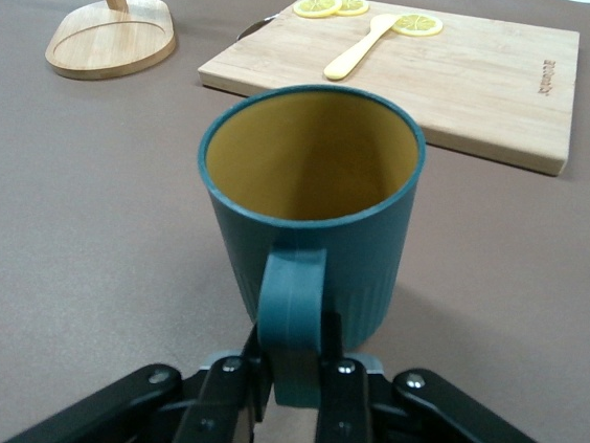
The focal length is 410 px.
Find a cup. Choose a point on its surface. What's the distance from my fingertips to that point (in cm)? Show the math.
Where the fingertips would meet: pixel (298, 351), depth ≈ 16.4 cm
Cup: pixel (311, 168), depth ≈ 19.7 cm
Forward = object depth − fingertip depth = 19.7 − 16.4 = 3.3 cm
Right of the fingertips ≈ 0.4 cm
Down from the fingertips ≈ -7.7 cm
Total distance = √(forward² + right² + down²) = √(3.3² + 0.4² + (-7.7)²) = 8.4 cm
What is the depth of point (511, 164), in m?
0.306
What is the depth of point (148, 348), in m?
0.209
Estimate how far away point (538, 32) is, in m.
0.433
